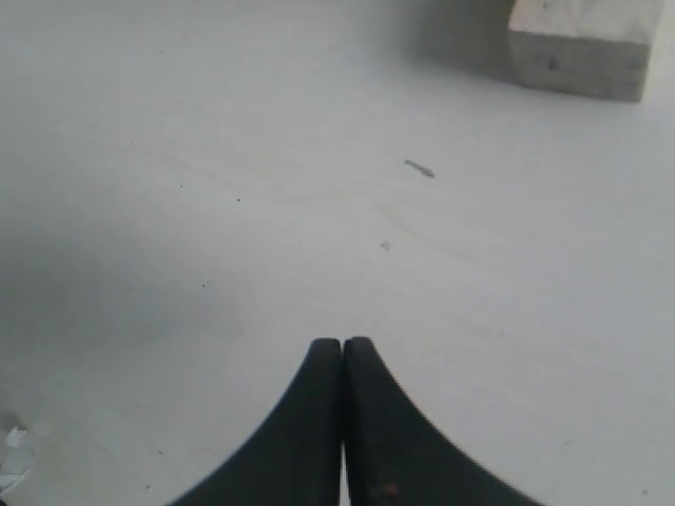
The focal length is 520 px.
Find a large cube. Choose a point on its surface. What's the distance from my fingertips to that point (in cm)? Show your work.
Where the fingertips would meet: at (342, 378), depth ≈ 12.0 cm
Large cube: at (586, 47), depth ≈ 15.2 cm
Ahead = object depth - fingertip depth = 15.2 - 12.0 = 3.2 cm
Right of the fingertips ≈ 7.1 cm
Down from the fingertips ≈ -8.7 cm
Distance = sqrt(ahead^2 + right^2 + down^2) = sqrt(3.2^2 + 7.1^2 + (-8.7)^2) = 11.7 cm
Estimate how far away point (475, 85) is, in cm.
20.2
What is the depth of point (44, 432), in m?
0.275
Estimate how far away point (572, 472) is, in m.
0.166
